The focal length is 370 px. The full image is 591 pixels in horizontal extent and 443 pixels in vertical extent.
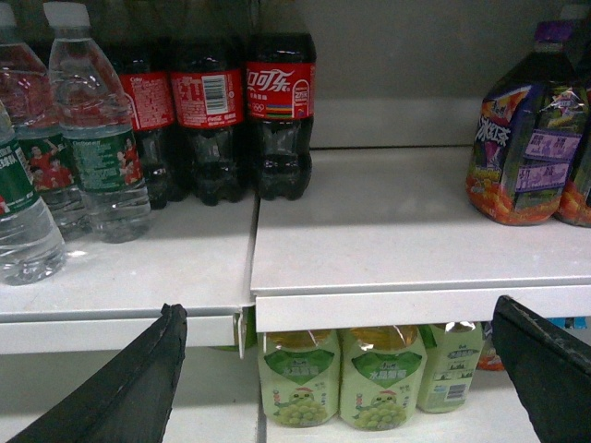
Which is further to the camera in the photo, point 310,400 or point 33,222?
point 310,400

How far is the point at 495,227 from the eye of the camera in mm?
398

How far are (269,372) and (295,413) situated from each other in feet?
0.252

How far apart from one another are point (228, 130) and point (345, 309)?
0.785 ft

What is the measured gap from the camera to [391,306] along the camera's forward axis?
0.317m

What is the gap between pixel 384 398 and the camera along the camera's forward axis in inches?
16.97

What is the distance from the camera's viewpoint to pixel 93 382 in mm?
70

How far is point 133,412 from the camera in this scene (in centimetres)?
7.4

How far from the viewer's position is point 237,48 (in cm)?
39.2

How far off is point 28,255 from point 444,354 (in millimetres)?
432

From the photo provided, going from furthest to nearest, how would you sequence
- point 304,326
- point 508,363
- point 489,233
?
point 489,233
point 304,326
point 508,363

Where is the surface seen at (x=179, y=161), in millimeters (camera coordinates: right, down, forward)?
(-148, -83, 446)

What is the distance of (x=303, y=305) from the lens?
1.010ft

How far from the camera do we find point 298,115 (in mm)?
406

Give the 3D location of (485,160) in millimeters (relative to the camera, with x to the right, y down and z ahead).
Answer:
(197, -75, 397)

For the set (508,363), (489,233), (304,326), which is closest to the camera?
(508,363)

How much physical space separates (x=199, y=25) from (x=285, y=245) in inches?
9.84

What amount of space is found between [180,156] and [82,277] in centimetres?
17.6

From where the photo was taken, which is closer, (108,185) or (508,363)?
(508,363)

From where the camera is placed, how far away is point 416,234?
388mm

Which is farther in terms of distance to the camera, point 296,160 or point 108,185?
point 296,160

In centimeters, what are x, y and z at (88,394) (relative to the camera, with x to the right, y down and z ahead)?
(-3.9, 3.0, 6.7)

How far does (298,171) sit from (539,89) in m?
0.256
